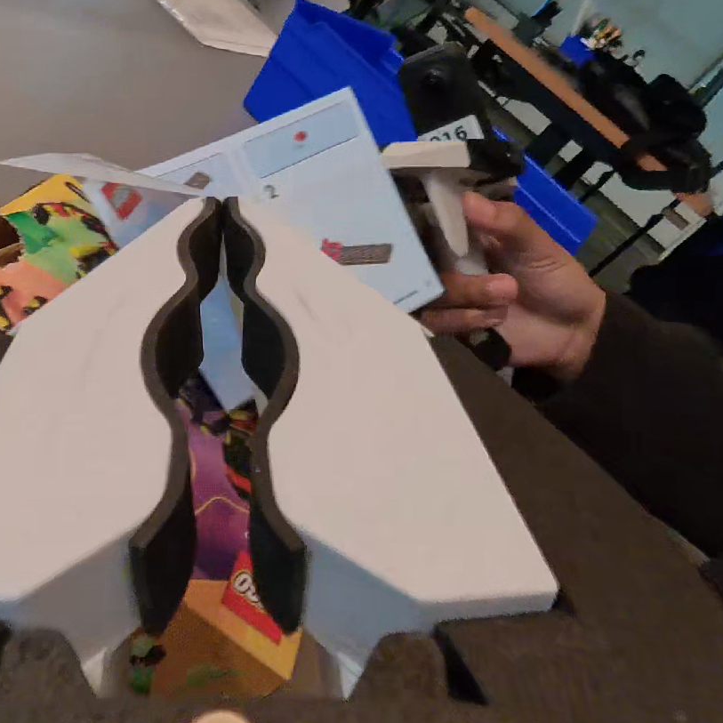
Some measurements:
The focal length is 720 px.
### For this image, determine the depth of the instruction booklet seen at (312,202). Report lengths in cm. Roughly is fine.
31 centimetres.

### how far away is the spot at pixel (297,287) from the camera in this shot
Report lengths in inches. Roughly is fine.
4 inches.

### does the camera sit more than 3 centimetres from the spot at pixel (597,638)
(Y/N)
Y.

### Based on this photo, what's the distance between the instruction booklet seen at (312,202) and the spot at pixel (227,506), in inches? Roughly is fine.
6 inches.

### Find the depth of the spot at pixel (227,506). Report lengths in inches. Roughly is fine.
9 inches.

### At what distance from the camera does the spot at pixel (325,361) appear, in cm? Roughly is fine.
9 centimetres.

